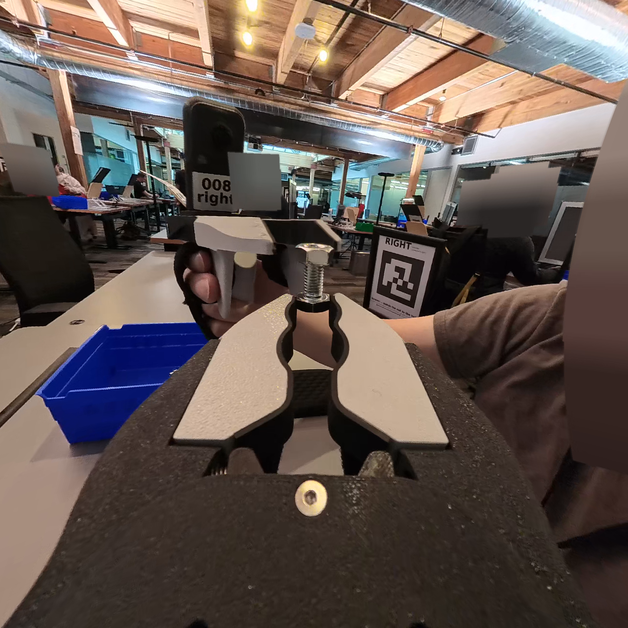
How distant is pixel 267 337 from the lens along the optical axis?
0.097 m

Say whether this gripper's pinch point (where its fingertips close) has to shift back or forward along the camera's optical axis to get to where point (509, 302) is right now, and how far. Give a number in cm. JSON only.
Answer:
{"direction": "forward", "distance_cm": 20.5}

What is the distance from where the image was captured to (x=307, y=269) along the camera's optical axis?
0.123 metres

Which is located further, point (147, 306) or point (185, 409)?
point (147, 306)

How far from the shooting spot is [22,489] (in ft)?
1.066

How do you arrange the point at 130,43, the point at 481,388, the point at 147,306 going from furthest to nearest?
the point at 130,43 → the point at 147,306 → the point at 481,388

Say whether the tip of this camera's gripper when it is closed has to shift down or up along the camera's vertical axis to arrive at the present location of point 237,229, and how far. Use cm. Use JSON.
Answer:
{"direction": "up", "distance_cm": 3.2}

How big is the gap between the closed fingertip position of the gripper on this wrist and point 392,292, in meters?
0.767

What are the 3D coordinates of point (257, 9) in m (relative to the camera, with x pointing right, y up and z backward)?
(-0.765, 4.123, -3.573)

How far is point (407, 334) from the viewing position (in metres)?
0.406

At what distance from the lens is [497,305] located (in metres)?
0.356

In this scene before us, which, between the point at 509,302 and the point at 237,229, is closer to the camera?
the point at 237,229

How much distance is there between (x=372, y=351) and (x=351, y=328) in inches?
0.58

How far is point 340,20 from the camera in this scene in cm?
335.1

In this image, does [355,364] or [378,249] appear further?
[378,249]

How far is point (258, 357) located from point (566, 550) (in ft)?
1.311

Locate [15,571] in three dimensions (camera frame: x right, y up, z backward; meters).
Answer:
(-0.291, -0.251, -0.257)

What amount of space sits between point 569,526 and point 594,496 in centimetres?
4.5

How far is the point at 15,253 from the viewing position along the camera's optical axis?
102.6 centimetres

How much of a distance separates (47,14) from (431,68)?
6.077 m

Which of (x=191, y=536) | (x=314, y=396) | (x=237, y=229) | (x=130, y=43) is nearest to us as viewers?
(x=191, y=536)

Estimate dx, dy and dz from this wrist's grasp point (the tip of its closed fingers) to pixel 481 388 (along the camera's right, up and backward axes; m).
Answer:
(0.243, -0.116, -0.237)

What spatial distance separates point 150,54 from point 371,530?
6.196 meters

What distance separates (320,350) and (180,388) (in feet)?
0.958

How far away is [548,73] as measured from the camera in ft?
12.903

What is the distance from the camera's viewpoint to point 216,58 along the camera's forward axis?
4.681 m

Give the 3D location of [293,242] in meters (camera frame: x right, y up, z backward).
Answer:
(-0.013, 0.046, -0.169)
